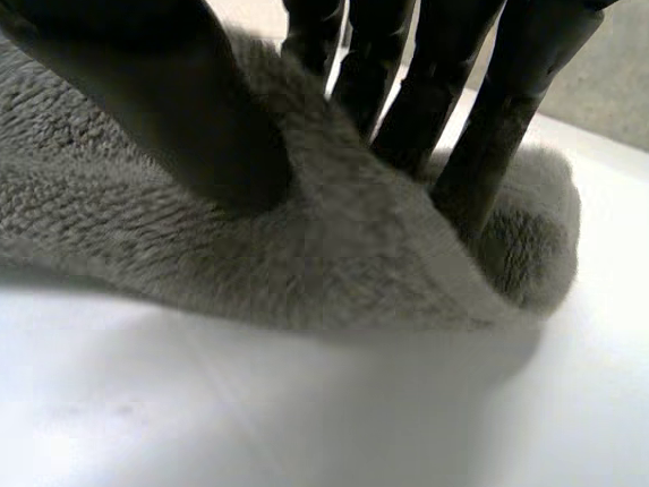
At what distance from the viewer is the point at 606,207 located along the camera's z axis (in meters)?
0.338

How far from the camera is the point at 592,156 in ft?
1.467

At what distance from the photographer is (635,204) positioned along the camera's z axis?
0.353 meters

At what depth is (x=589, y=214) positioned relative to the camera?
32.3 cm

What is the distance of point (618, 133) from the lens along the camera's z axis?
1.646 ft

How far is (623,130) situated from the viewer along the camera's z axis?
1.633 feet

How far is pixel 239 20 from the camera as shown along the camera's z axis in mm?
650

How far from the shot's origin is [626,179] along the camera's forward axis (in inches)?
15.69
